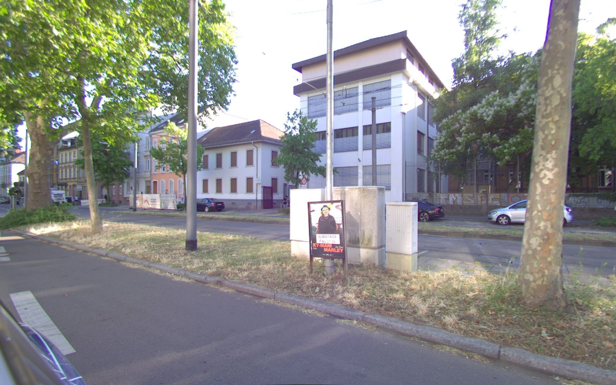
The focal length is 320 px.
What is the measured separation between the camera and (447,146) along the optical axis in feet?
79.6

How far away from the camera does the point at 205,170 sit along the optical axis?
1704 inches

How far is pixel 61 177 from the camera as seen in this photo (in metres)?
74.8

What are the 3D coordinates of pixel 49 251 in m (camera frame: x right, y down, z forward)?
(-6.98, 1.60, 8.81)

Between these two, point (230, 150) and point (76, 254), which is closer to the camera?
point (76, 254)

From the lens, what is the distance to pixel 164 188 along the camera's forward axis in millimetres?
49173

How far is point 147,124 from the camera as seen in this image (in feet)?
33.7

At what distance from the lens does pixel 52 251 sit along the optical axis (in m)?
8.84

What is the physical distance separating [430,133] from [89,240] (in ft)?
112

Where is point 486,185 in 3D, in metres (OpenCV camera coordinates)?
(20.31, -0.64, 35.51)

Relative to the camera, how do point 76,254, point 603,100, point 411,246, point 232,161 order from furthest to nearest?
point 232,161
point 603,100
point 411,246
point 76,254

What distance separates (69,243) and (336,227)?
872cm

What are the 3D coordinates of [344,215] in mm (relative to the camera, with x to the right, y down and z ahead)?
(617, 351, 4845)

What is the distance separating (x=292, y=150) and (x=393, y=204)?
23681 mm

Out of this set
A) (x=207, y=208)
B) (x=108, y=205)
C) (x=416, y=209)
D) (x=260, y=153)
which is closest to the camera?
(x=416, y=209)

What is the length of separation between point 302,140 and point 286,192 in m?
15.4

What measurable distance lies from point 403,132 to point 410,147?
2.27 meters

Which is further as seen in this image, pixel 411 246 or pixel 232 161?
pixel 232 161

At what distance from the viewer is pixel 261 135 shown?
38257 mm

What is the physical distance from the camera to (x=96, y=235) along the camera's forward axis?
33.6 ft

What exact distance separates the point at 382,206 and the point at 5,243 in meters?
12.1

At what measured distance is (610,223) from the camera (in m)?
16.9

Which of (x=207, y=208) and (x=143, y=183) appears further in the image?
(x=143, y=183)
